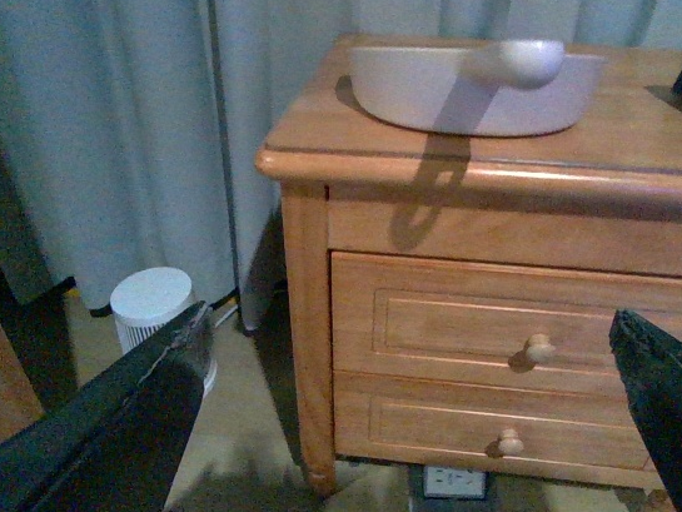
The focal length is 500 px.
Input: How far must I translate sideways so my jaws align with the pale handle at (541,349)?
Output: Right by 0.141 m
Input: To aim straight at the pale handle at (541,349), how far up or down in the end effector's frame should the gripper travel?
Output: Down by 0.243 m
